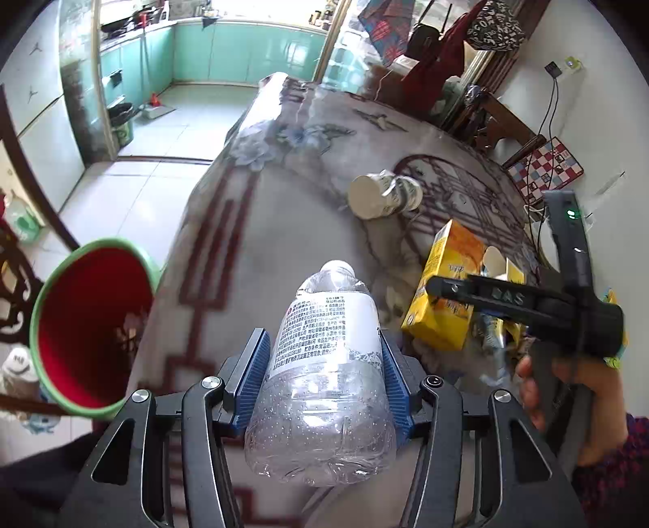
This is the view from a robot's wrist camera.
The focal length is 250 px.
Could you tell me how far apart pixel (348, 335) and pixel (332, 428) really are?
0.040 metres
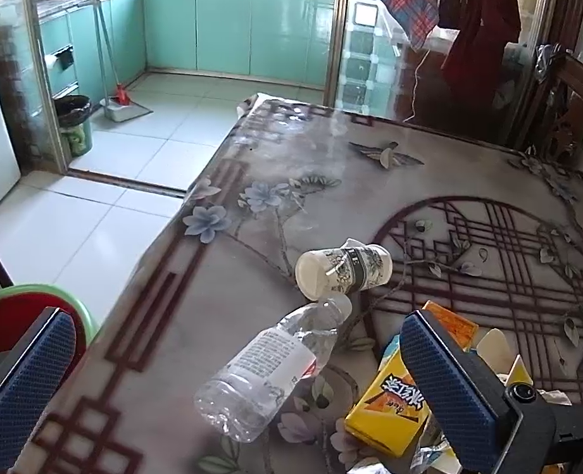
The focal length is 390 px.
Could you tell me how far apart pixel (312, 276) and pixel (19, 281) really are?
1.324 metres
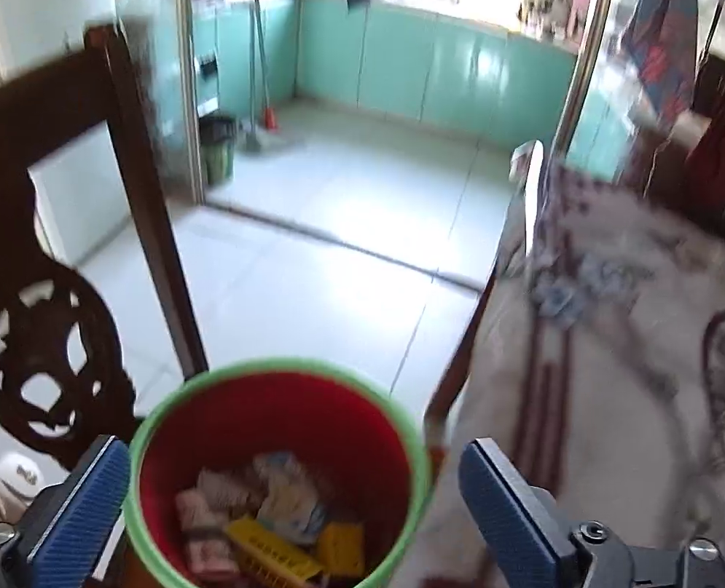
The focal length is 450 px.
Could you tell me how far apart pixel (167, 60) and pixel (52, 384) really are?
1.436 metres
